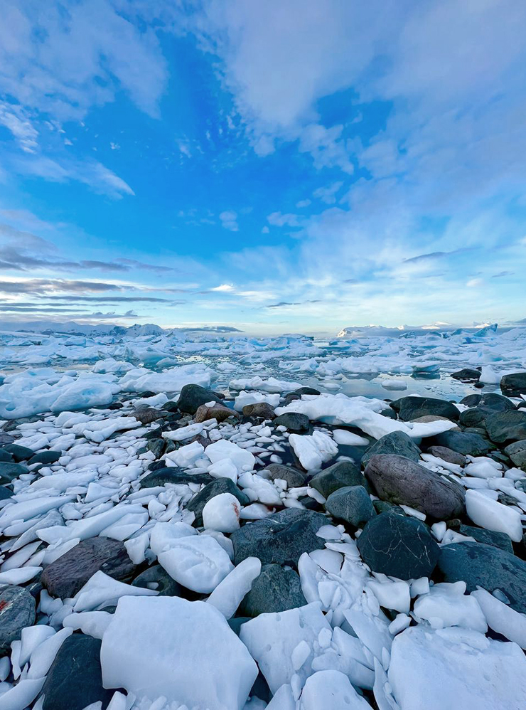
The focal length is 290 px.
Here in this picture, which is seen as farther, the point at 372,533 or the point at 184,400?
the point at 184,400

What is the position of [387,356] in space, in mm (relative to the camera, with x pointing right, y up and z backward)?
(9164, -131, -21000)

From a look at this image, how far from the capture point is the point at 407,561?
182 cm

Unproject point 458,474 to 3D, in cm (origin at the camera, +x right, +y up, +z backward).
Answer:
(227, -139, -333)

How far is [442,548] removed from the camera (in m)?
1.98

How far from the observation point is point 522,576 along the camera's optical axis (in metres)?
1.74

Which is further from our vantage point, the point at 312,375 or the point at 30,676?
the point at 312,375

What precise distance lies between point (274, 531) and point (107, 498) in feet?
5.76

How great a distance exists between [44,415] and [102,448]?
3366 millimetres

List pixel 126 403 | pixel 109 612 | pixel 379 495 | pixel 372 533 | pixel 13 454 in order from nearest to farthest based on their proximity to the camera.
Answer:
pixel 109 612, pixel 372 533, pixel 379 495, pixel 13 454, pixel 126 403

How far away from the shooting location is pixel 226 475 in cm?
303

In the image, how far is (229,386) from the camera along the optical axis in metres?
9.66

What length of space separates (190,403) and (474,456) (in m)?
4.78

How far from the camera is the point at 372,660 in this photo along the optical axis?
137cm

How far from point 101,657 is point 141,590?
1.48 ft

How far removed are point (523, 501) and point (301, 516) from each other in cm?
220

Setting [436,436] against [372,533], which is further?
[436,436]

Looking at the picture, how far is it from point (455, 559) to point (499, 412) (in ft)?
12.6

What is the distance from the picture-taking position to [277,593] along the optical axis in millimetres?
1662

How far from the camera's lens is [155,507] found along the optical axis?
2590 millimetres

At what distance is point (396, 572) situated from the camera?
5.91 ft

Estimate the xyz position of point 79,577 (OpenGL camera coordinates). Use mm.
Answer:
(-1164, -1407, -1811)

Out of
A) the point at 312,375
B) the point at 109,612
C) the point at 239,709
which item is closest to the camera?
the point at 239,709
